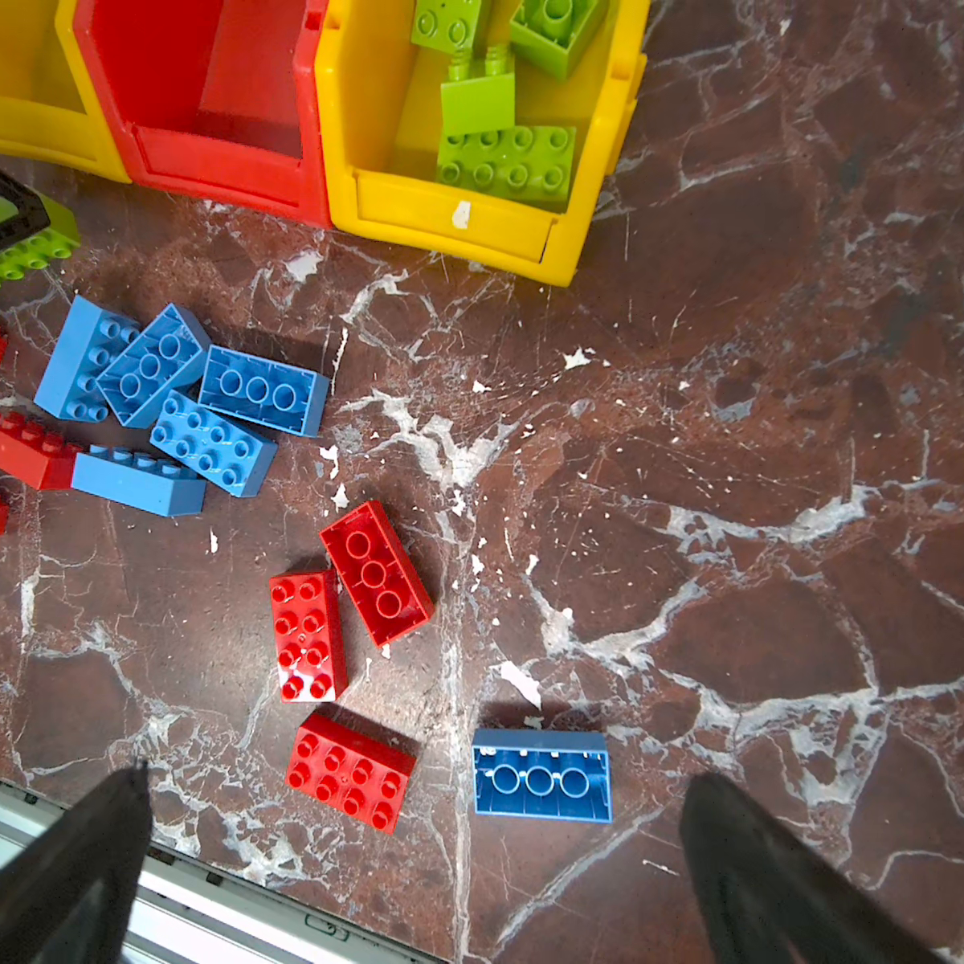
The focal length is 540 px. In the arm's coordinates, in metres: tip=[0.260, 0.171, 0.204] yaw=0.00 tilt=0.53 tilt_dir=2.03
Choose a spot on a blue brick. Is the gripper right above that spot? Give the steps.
Blue brick: at (543, 774)
Spot straight below the gripper: (497, 588)
Gap right in the image ≈ 0.023 m
Gap up in the image ≈ -0.084 m
Image right, in the arm's axes = (cos(yaw), sin(yaw)) = (cos(0.00), sin(0.00)) = (1.000, 0.000)
Image up, in the arm's axes = (-sin(yaw), cos(yaw)) = (0.000, 1.000)
Move = gap right × image right + gap up × image up = 0.023 × (1.000, 0.000) + (-0.084) × (0.000, 1.000) = (0.023, -0.084) m
New position = tip + move = (0.260, 0.171) + (0.023, -0.084) = (0.283, 0.087) m
Distance to move = √(0.023² + (-0.084)²) = 0.087 m
Lined up (within 0.02 m)? 0.087 ≥ 0.02, so no
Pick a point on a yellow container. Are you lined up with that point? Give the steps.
Yellow container: at (377, 75)
Spot straight below the gripper: (497, 588)
Gap right in the image ≈ -0.048 m
Gap up in the image ≈ 0.226 m
Image right, in the arm's axes = (cos(yaw), sin(yaw)) = (cos(0.00), sin(0.00)) = (1.000, 0.000)
Image up, in the arm's axes = (-sin(yaw), cos(yaw)) = (0.000, 1.000)
Move = gap right × image right + gap up × image up = -0.048 × (1.000, 0.000) + 0.226 × (0.000, 1.000) = (-0.048, 0.226) m
New position = tip + move = (0.260, 0.171) + (-0.048, 0.226) = (0.212, 0.397) m
Distance to move = √((-0.048)² + 0.226²) = 0.231 m
Lined up (within 0.02 m)? 0.231 ≥ 0.02, so no
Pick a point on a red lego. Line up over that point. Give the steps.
Red lego: at (350, 771)
Spot straight below the gripper: (497, 588)
Gap right in the image ≈ -0.075 m
Gap up in the image ≈ -0.089 m
Image right, in the arm's axes = (cos(yaw), sin(yaw)) = (cos(0.00), sin(0.00)) = (1.000, 0.000)
Image up, in the arm's axes = (-sin(yaw), cos(yaw)) = (0.000, 1.000)
Move = gap right × image right + gap up × image up = -0.075 × (1.000, 0.000) + (-0.089) × (0.000, 1.000) = (-0.075, -0.089) m
New position = tip + move = (0.260, 0.171) + (-0.075, -0.089) = (0.185, 0.082) m
Distance to move = √((-0.075)² + (-0.089)²) = 0.116 m
Lined up before the move (within 0.02 m)? 0.116 ≥ 0.02, so no
